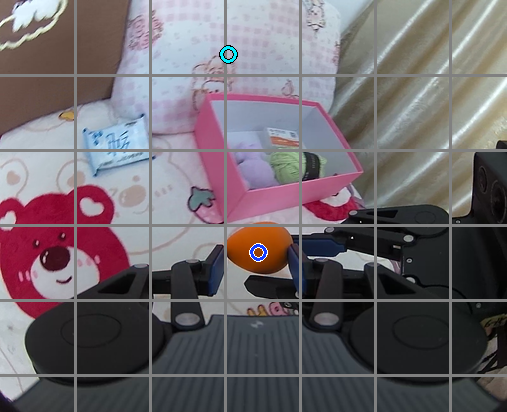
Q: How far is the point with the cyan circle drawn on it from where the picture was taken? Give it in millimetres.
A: 419 mm
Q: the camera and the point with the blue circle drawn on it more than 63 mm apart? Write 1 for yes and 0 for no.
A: 1
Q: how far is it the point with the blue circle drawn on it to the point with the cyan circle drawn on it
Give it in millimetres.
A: 424 mm
